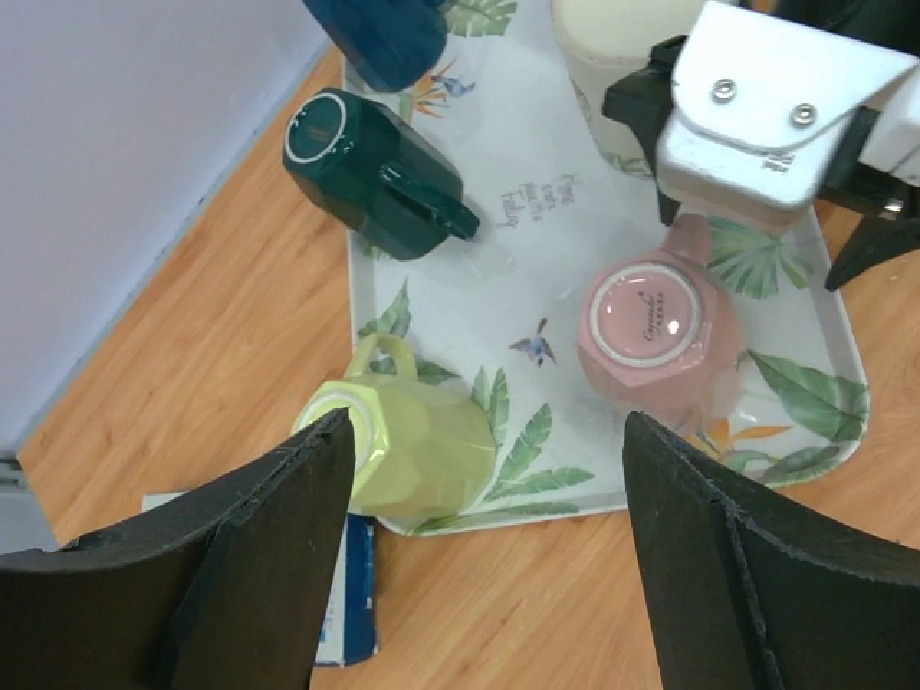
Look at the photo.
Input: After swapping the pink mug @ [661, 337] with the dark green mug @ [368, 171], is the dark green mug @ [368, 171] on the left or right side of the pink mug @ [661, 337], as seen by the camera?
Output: right
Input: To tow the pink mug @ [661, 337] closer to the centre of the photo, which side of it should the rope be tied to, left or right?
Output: left
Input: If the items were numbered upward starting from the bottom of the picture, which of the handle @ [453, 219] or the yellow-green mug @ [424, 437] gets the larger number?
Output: the handle
